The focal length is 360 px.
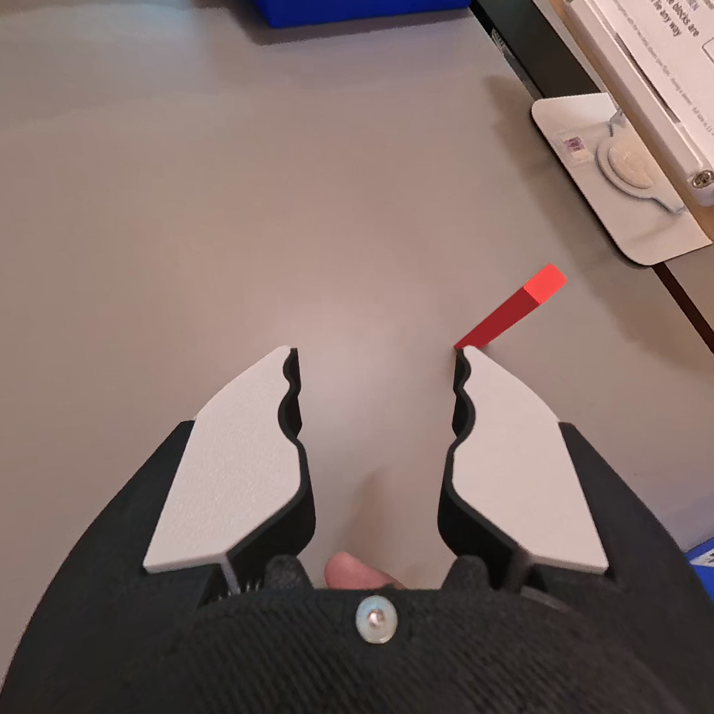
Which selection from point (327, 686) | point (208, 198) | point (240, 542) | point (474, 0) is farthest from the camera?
point (474, 0)

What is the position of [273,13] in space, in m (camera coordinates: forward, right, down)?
(0.354, -0.075, -0.321)

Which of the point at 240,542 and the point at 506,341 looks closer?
the point at 240,542

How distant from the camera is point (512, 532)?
0.205 feet

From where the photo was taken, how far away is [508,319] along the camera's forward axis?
21.9 cm

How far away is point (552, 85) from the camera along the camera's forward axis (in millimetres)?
429

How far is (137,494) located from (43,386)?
0.661ft

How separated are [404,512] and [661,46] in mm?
385

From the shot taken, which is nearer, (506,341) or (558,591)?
(558,591)

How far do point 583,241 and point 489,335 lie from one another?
198 millimetres

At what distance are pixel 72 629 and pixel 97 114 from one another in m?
0.365

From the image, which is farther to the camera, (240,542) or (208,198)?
(208,198)

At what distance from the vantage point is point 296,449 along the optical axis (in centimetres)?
8.2

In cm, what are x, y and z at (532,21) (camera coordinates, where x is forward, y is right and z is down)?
(46.9, 23.1, -43.5)

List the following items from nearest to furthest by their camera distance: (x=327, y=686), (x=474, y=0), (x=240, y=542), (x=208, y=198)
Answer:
(x=327, y=686), (x=240, y=542), (x=208, y=198), (x=474, y=0)

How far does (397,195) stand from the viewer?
1.061ft

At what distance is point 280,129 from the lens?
1.066 ft

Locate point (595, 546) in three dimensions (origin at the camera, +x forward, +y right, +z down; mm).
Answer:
(59, 42, 33)

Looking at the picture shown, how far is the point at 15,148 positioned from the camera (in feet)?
0.893

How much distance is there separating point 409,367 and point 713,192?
0.810 feet

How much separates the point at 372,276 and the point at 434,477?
0.524 ft

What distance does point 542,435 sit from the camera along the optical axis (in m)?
0.083

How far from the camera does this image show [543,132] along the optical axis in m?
0.388
